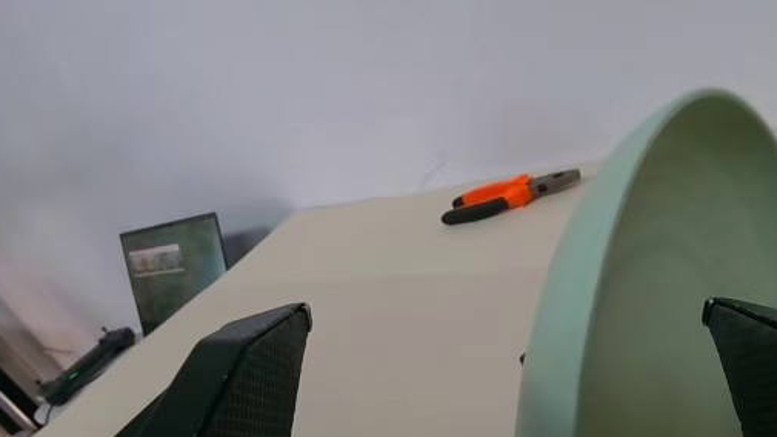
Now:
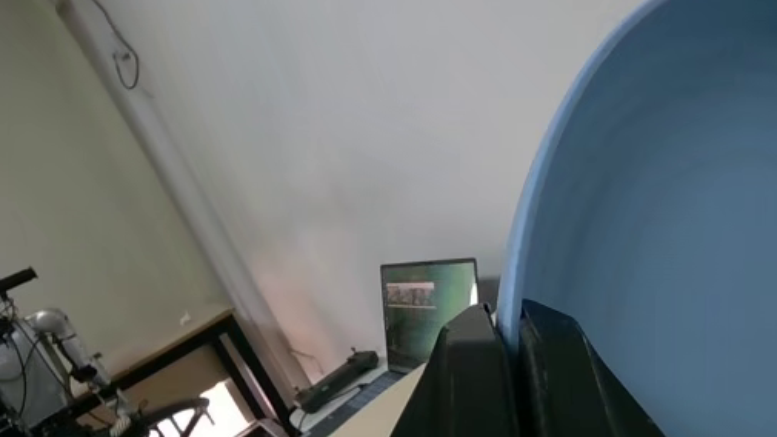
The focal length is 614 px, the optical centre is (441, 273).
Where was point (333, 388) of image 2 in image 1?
[84, 374]
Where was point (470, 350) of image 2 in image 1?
on the gripper
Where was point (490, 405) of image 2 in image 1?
on the gripper
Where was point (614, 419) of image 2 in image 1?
on the gripper
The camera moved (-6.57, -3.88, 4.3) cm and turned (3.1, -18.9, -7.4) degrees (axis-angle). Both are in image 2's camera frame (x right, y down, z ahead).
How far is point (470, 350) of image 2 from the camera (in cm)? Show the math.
Match in image 1: it moves with the camera, so can't triangulate
Depth by eye ≈ 7.8 cm
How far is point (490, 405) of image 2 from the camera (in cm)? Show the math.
Match in image 1: it moves with the camera, so can't triangulate
Depth by eye ≈ 7.0 cm
